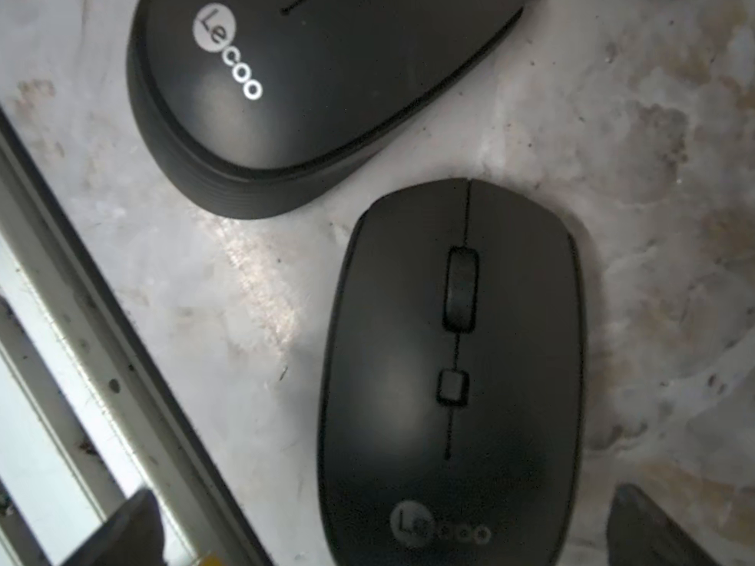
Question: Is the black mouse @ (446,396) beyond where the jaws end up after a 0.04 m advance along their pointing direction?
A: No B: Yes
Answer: A

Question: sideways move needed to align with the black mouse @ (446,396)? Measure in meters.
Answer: right 0.012 m

